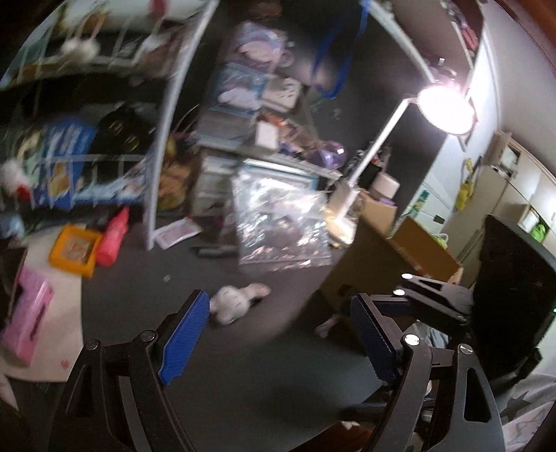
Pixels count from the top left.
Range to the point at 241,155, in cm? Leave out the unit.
37.3
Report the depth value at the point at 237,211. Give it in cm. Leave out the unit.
33.4
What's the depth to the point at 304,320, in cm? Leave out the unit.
30.4
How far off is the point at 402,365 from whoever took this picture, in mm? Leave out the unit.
60
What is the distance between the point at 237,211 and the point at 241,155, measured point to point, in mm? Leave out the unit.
116
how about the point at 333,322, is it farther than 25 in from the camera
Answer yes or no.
No
